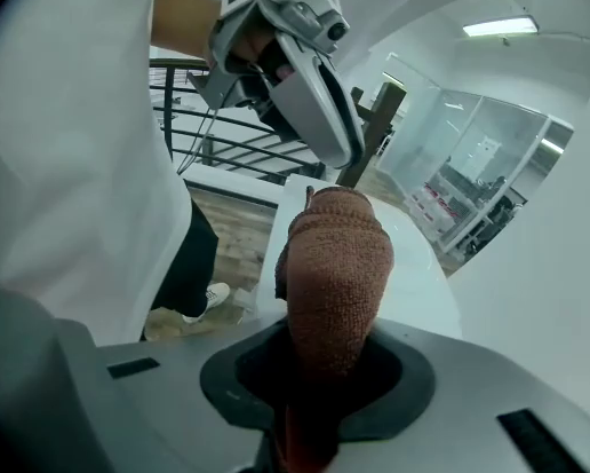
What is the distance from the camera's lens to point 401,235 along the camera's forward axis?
9.24 inches

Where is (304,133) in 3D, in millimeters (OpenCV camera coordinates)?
(6, -77, 117)

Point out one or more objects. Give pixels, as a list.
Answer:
- white shoe (212, 297)

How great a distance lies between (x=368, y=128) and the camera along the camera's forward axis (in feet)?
3.56

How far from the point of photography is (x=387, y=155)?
342.4cm

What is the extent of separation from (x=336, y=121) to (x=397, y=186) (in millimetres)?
3979

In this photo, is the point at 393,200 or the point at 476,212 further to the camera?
the point at 393,200

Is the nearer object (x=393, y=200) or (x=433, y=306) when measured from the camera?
(x=433, y=306)

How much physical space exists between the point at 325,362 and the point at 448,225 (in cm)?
277.5

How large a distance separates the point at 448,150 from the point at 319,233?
3.54m

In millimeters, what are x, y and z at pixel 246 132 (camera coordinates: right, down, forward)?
(-805, -1626, 2458)

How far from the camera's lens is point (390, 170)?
3.63 m

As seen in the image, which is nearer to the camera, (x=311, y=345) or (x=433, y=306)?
(x=311, y=345)

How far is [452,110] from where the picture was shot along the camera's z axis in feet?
6.32

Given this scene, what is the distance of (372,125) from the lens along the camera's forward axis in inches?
41.71

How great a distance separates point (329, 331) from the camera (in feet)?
0.22

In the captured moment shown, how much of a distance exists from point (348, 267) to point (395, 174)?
4362mm

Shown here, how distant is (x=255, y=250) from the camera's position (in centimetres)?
131.4
